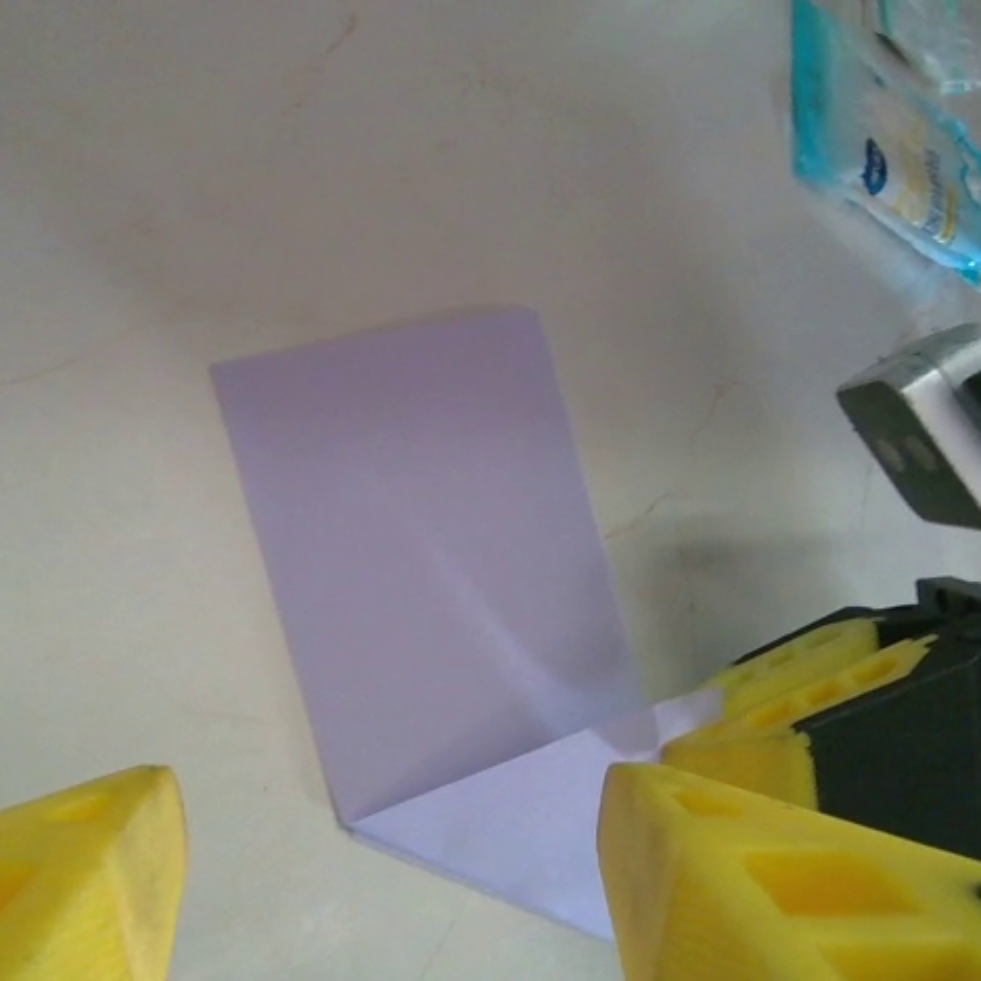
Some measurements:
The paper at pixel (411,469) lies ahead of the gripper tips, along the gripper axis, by 10.9 cm.
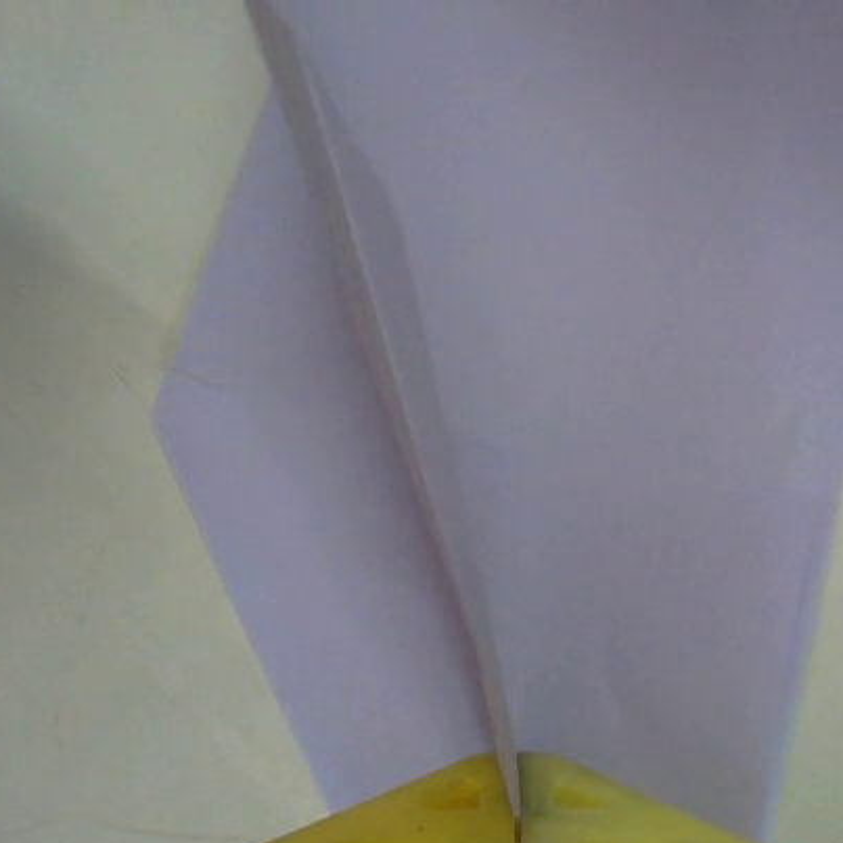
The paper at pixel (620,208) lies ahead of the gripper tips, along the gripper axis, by 4.8 cm.
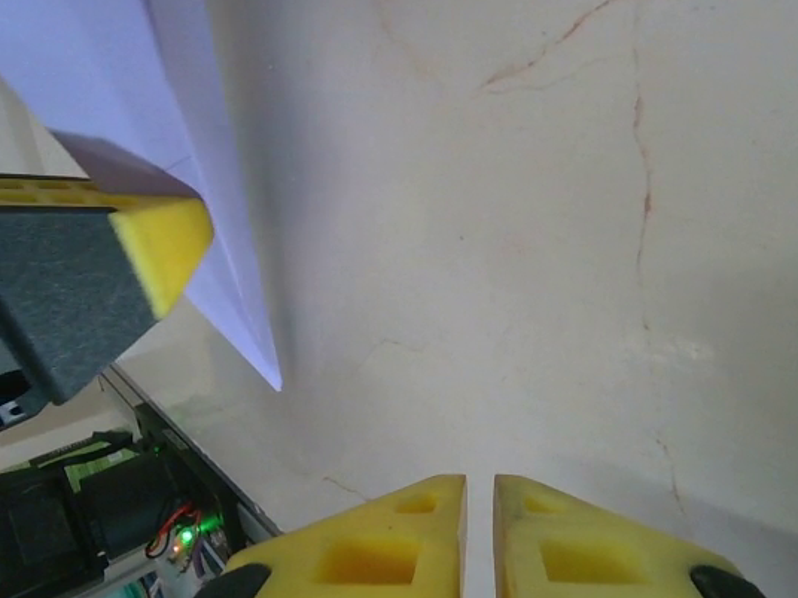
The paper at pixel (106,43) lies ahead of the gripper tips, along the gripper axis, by 10.5 cm.
